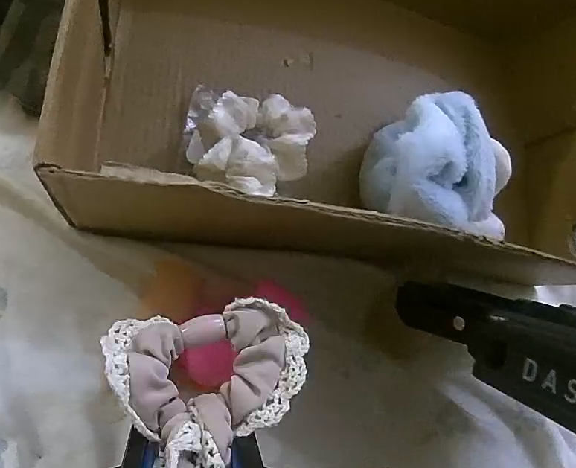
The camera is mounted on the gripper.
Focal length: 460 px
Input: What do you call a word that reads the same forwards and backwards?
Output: A word that reads the same in both directions is called a palindrome.
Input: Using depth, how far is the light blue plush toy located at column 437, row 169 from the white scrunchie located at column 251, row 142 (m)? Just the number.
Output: 0.073
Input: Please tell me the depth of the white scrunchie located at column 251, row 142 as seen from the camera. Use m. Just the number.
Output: 0.180
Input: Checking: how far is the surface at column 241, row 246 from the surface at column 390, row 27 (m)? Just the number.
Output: 0.185
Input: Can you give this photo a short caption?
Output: Scrunchies in and beside a box
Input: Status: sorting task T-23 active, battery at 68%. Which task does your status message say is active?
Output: Task T-23
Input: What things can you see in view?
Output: I can see a cardboard box, a cream scrunchie, a fluffy light blue item, a mauve scrunchie with lacy trim, pale cloth and a black part with white lettering.
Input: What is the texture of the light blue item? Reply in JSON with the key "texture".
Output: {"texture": "fluffy"}
